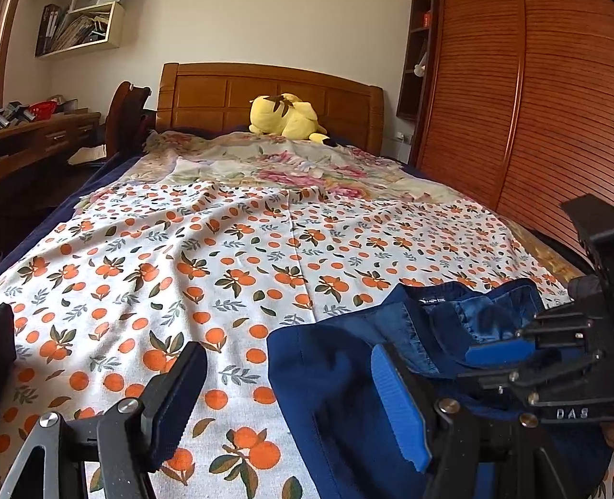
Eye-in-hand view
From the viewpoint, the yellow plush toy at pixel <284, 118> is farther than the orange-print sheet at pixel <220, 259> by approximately 1070 millimetres.
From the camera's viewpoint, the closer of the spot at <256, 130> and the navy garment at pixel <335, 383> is the navy garment at pixel <335, 383>.
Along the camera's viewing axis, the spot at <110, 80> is 1348 millimetres out.
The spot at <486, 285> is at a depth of 496 millimetres.
